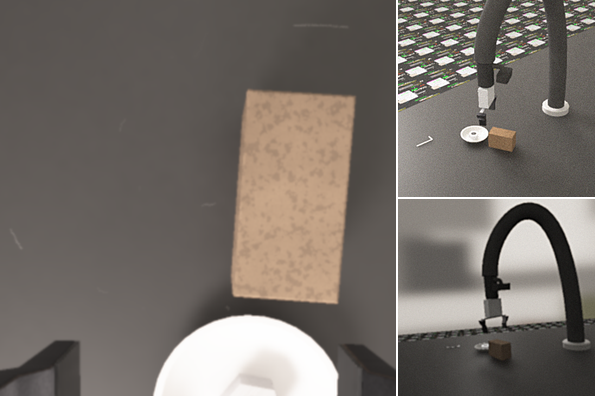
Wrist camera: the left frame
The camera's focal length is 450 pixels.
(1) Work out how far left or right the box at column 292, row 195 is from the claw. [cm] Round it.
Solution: right by 3 centimetres
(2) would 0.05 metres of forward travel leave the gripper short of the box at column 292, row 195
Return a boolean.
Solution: false
